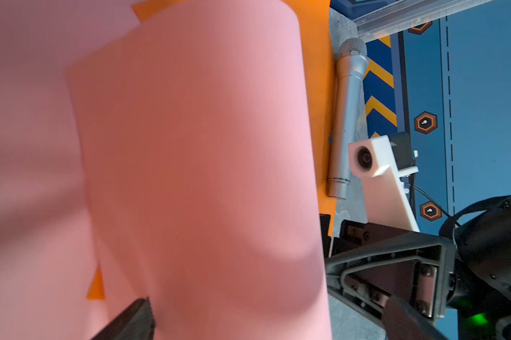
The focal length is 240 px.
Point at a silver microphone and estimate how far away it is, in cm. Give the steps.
Location: (353, 62)
Edge pixels: (331, 197), (356, 38)
Size in pixels = √((356 − 331)² + (197 − 38)²) = 161 px
Actual size ≈ 22.7 cm
Depth = focal length × actual size / size in pixels = 240 × 22.7 / 161 = 33.8 cm
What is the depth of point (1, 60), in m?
0.099
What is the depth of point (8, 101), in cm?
10.0
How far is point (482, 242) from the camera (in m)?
0.201
